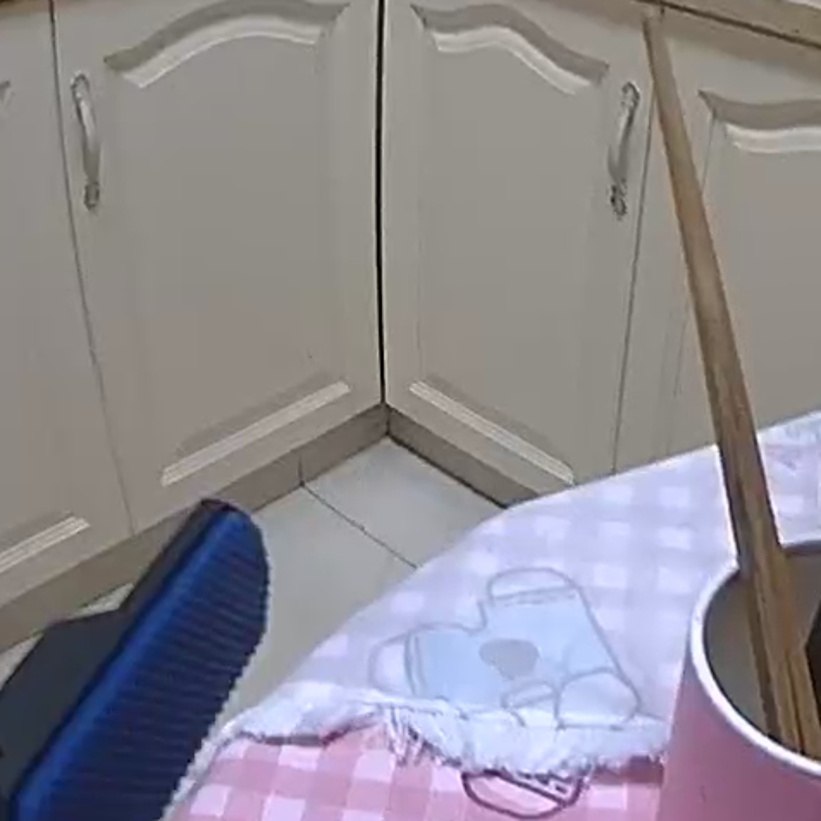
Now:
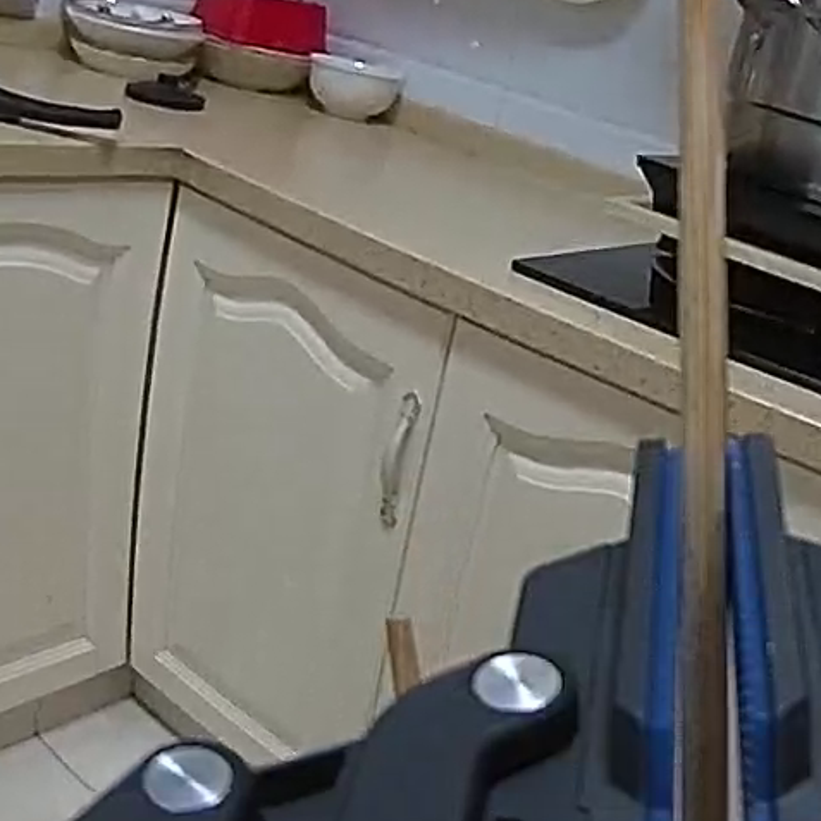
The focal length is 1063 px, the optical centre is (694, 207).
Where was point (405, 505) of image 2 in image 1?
[633, 190]
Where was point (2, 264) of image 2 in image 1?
[230, 37]
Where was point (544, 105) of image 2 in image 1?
out of view
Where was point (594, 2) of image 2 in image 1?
out of view
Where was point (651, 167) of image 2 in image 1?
out of view
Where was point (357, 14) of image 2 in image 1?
out of view
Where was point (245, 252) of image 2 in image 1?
out of view
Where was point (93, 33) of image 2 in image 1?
out of view
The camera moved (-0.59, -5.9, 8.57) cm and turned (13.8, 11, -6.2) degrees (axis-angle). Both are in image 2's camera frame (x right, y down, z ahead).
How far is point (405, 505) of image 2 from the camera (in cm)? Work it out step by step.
In image 1: (633, 190)
Lens distortion: too large to triangulate
Depth by eye ≈ 95.7 cm
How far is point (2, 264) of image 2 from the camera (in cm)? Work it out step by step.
In image 1: (230, 37)
Lens distortion: too large to triangulate
Depth by eye ≈ 88.5 cm
